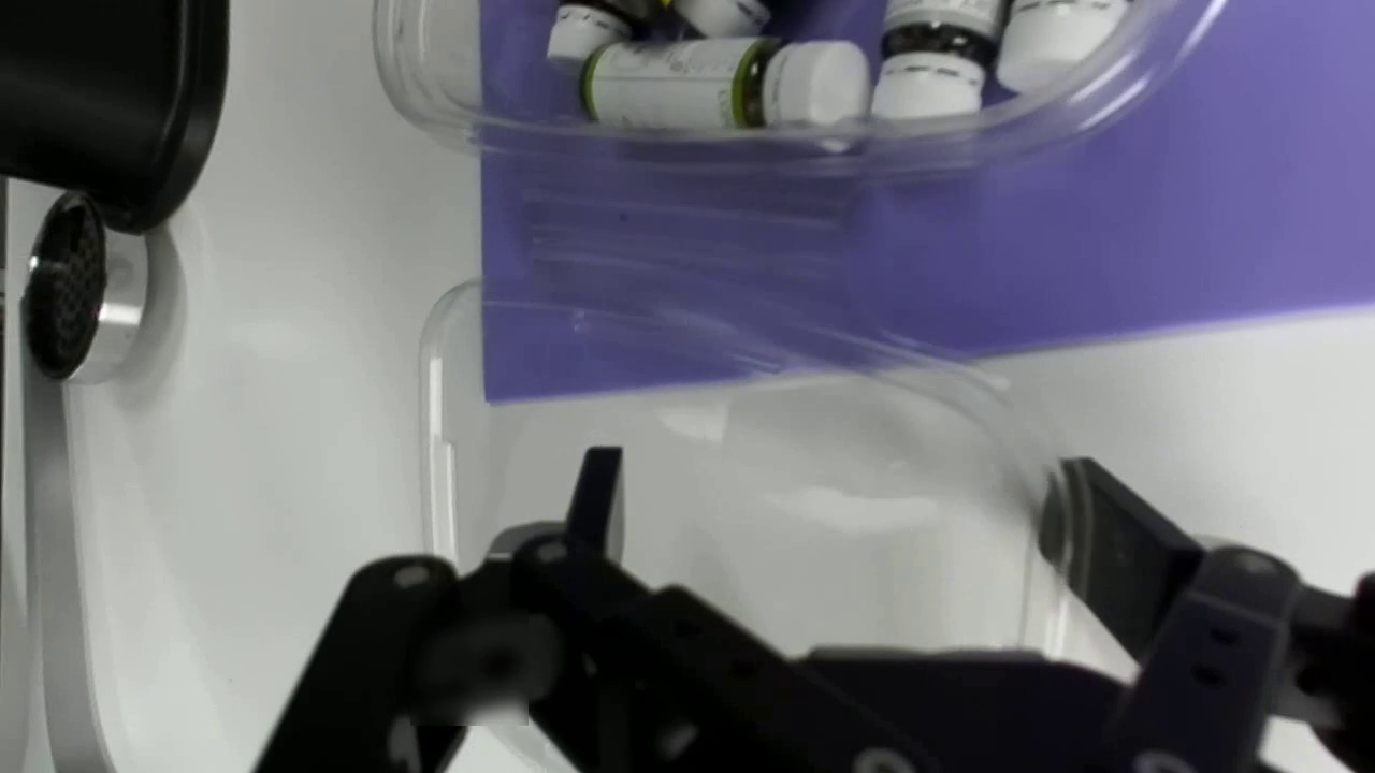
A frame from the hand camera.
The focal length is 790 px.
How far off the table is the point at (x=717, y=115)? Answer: 1.2 inches.
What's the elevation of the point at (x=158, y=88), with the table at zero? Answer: 0.7 inches.
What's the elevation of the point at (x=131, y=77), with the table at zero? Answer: 1.1 inches.
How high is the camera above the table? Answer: 7.2 inches.
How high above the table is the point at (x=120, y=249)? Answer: 1.1 inches.
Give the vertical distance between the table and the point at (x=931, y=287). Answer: 0.0 inches.
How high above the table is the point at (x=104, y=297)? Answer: 1.3 inches.
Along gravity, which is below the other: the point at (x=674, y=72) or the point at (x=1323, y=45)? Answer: The point at (x=1323, y=45).
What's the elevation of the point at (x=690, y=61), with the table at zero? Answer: 1.2 inches.
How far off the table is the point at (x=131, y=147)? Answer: 0.9 inches.
